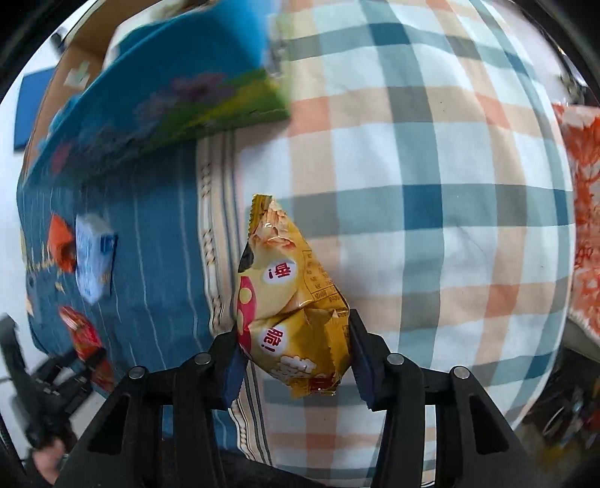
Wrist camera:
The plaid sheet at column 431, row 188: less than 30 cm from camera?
yep
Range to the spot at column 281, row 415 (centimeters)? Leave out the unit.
17.5
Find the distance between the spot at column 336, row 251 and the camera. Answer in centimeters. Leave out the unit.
15.3
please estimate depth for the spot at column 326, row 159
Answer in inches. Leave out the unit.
5.8
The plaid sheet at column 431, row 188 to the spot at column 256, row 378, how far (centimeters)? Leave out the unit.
20.2
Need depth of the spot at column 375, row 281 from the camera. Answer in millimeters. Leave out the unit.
148
